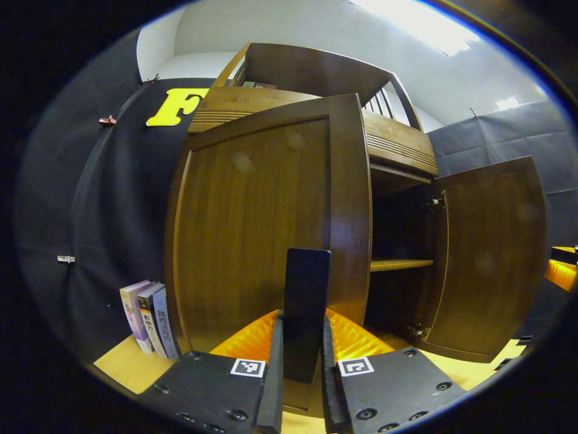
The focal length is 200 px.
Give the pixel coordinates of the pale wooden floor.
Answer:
[117,364]

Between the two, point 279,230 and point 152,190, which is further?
point 152,190

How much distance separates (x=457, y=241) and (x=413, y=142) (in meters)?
0.288

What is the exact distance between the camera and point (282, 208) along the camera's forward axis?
17.8 cm

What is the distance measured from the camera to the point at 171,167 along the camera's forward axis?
26.41 inches

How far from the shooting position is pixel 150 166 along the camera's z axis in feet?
2.088

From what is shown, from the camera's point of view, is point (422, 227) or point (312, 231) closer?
point (312, 231)

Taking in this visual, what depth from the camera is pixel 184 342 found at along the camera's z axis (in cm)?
21.0

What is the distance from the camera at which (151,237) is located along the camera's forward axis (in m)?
0.625

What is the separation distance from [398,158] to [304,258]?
36.7 centimetres

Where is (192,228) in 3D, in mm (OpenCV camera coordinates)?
(-125, 17, 228)

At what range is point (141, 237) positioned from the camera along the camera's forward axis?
606 mm

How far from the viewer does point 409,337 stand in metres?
0.353

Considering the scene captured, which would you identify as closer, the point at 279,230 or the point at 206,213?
the point at 279,230

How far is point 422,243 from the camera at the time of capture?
0.399 metres

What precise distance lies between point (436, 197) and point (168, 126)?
3.452 feet

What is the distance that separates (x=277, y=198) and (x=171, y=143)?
0.786m

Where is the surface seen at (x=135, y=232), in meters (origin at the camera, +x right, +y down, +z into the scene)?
(-0.624, 0.069, 0.598)
